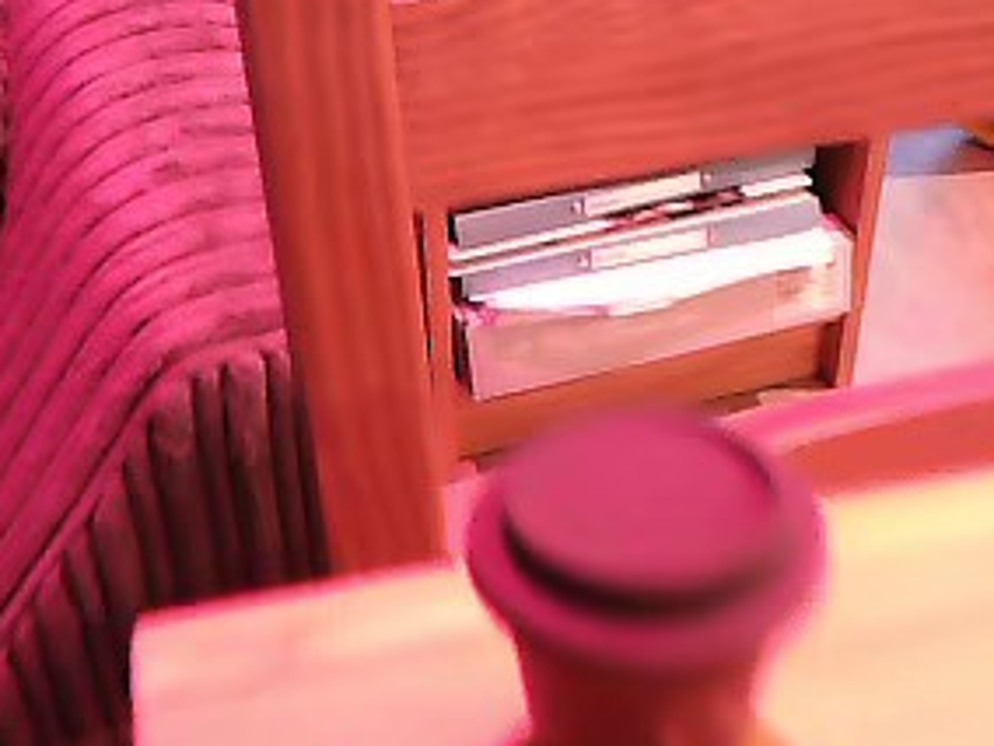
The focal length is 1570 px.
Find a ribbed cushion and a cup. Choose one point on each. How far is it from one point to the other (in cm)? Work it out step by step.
Ribbed cushion: pixel (127, 446), depth ≈ 49.1 cm
Cup: pixel (638, 551), depth ≈ 15.1 cm
Offset across the image ≈ 16.3 cm
Depth offset = 49.1 - 15.1 = 34.0 cm
Distance = sqrt(offset across the image^2 + depth offset^2) = sqrt(16.3^2 + 34.0^2) = 37.7 cm
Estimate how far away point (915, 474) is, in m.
0.44
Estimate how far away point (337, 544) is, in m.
0.40
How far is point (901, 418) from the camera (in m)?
0.43
